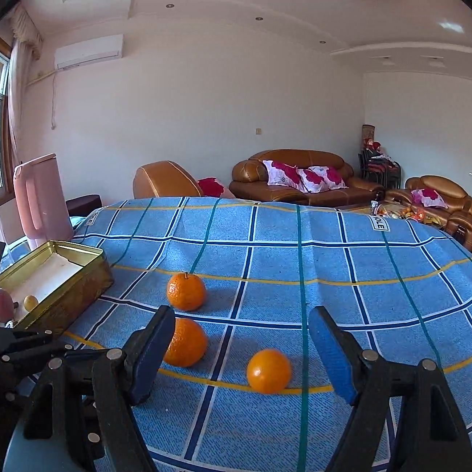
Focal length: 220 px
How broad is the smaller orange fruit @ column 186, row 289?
5 centimeters
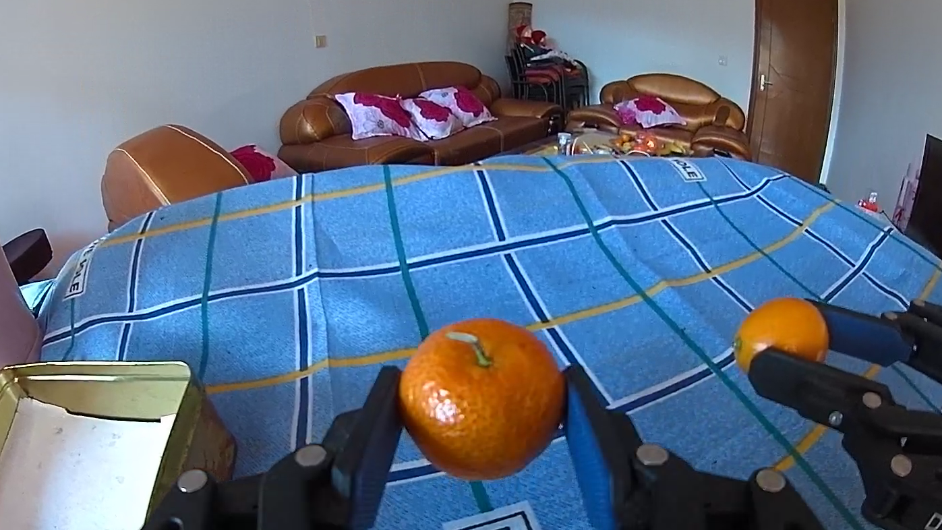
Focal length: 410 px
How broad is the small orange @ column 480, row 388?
4 centimeters
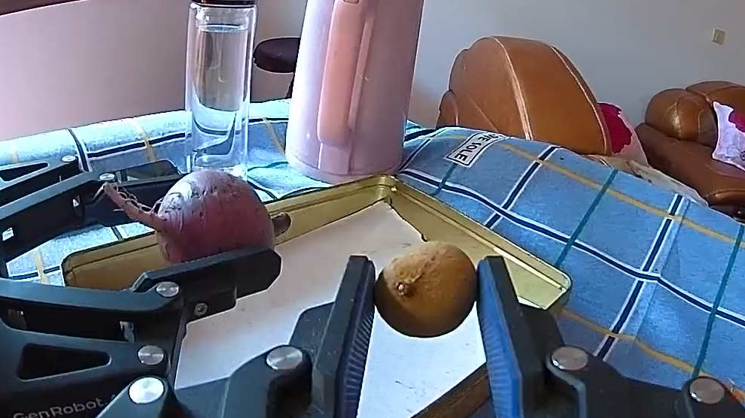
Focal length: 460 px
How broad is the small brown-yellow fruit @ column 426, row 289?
3 centimeters
